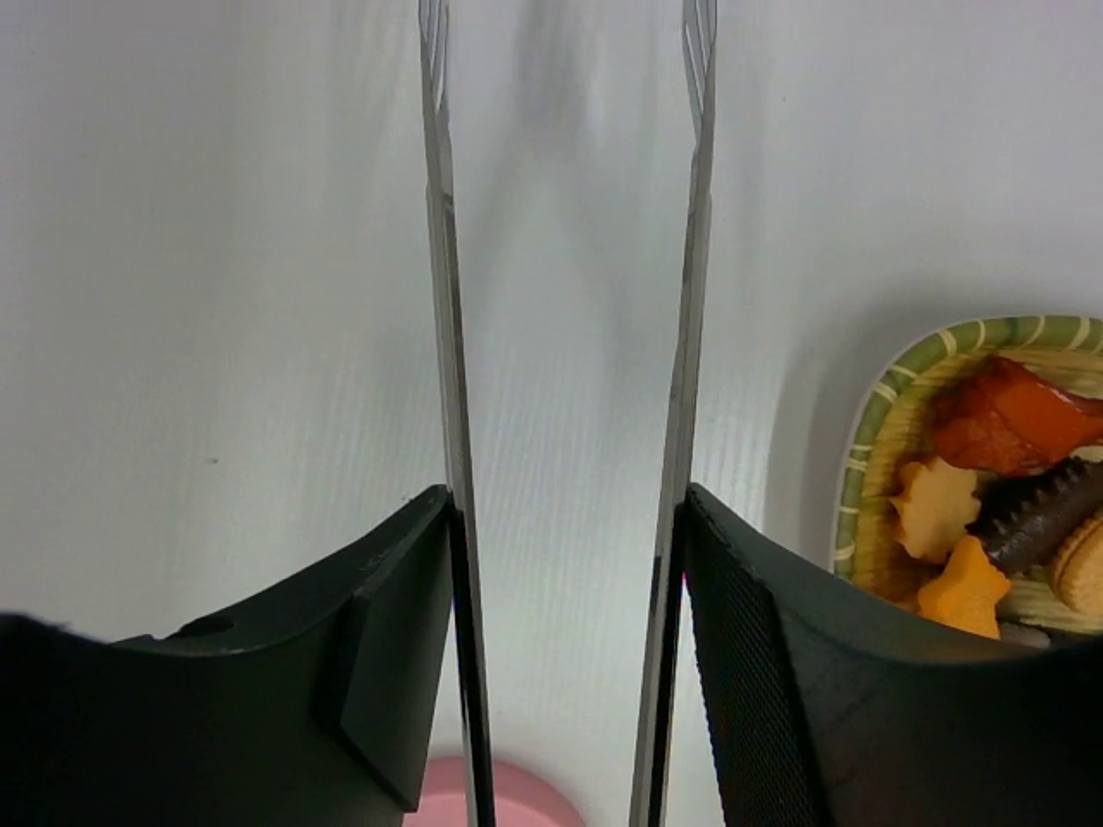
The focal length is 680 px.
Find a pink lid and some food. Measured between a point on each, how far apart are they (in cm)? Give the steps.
Pink lid: pixel (445, 793), depth ≈ 24.9 cm
Food: pixel (936, 503), depth ≈ 25.0 cm
Gap in the image plane ≈ 21.3 cm
Depth gap = 25.0 - 24.9 = 0.1 cm
Straight-line distance = sqrt(gap in the image plane^2 + depth gap^2) = sqrt(21.3^2 + 0.1^2) = 21.3 cm
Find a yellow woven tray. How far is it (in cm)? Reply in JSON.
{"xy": [1059, 345], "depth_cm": 24.4}
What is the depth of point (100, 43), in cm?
23.0
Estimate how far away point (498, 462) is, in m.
0.257
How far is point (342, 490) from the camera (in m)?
0.251
